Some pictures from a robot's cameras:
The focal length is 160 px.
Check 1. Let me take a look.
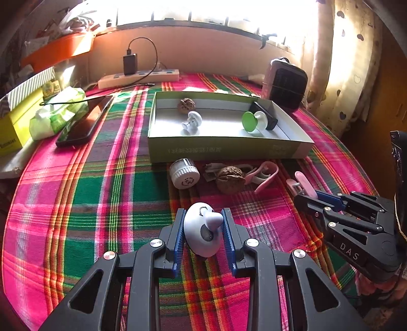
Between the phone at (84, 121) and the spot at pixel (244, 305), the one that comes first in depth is the spot at pixel (244, 305).
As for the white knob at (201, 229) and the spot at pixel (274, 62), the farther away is the spot at pixel (274, 62).
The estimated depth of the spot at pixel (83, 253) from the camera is 3.7 inches.
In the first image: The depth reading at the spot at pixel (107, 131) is 8.2 inches.
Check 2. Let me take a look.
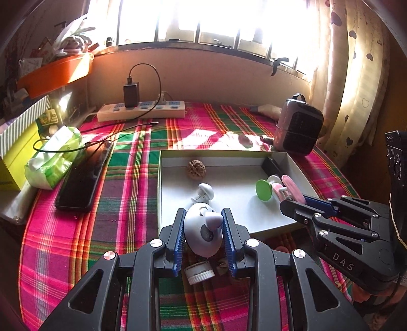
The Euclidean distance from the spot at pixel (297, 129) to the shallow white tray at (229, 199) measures 8.9 inches.
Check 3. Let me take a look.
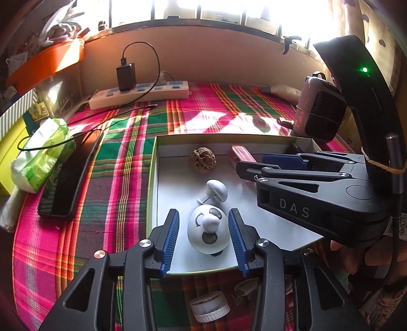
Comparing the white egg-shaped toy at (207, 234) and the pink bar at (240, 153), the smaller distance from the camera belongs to the white egg-shaped toy.
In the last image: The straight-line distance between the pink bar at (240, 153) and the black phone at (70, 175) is 8.9 inches.
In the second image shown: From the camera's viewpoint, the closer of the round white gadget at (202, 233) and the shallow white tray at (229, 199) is the round white gadget.
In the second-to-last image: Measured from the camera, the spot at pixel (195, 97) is 20.3 inches away.
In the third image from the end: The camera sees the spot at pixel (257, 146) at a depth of 7.2 inches.
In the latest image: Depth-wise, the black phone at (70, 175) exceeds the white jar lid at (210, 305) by 3.0 inches.
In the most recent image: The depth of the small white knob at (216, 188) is 5.7 inches.
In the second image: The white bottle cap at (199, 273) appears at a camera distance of 4.9 inches.
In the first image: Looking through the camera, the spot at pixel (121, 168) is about 6.4 inches away.
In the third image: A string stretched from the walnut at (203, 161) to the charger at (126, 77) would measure 11.6 inches.
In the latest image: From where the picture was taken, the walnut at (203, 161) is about 6.6 inches away.
